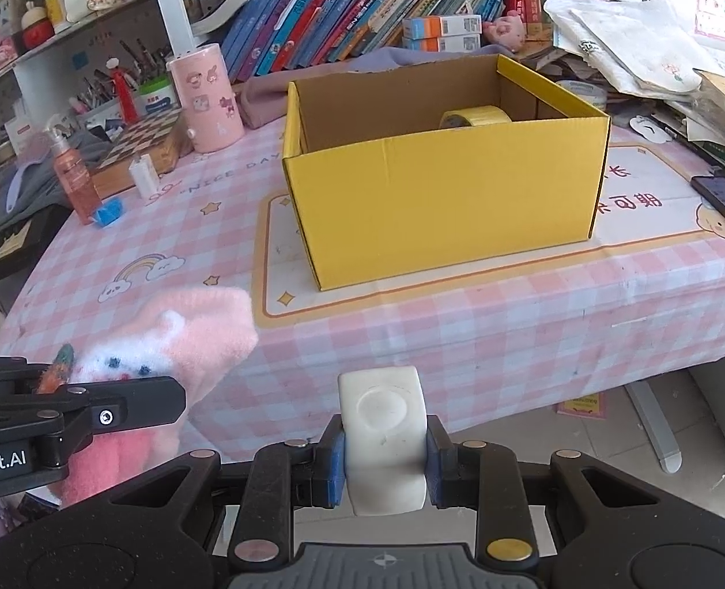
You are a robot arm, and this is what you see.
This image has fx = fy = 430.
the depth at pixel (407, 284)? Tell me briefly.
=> Roughly 0.332 metres.
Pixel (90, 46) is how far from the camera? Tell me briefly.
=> Around 0.809 metres.
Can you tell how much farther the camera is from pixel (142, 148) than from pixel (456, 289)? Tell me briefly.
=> About 0.251 metres further away.
